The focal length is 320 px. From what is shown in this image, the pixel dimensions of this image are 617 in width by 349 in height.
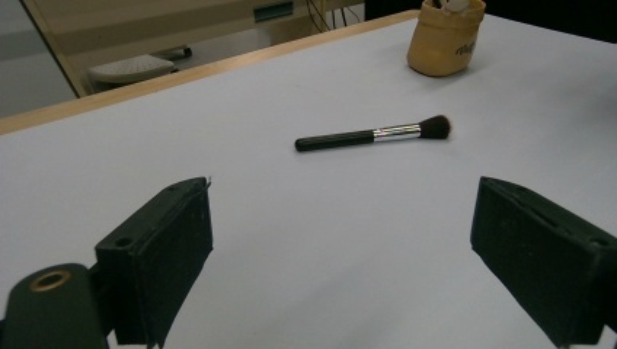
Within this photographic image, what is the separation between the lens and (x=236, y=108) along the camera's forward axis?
0.36 meters

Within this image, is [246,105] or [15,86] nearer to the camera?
[246,105]

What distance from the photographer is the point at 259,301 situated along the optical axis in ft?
0.62

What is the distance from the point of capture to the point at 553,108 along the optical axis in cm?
33.9

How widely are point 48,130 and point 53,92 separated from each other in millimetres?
1091

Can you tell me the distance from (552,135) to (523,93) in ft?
0.28

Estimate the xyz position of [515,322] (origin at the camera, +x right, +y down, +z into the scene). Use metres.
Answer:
(0.115, 0.082, 0.174)

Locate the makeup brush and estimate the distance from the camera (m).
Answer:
[370,134], 0.296 m

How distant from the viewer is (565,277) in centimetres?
6.6

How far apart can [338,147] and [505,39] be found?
0.39m

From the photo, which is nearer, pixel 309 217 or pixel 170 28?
pixel 309 217

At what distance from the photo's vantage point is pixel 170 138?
0.32 metres

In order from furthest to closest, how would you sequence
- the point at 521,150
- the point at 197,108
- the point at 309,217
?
1. the point at 197,108
2. the point at 521,150
3. the point at 309,217

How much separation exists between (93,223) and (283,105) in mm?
216

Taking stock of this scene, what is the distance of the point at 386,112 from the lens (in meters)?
0.34

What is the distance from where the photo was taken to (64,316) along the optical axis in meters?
0.05

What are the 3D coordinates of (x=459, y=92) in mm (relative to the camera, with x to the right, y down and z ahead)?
(178, -97, 372)

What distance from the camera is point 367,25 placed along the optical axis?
0.63 meters
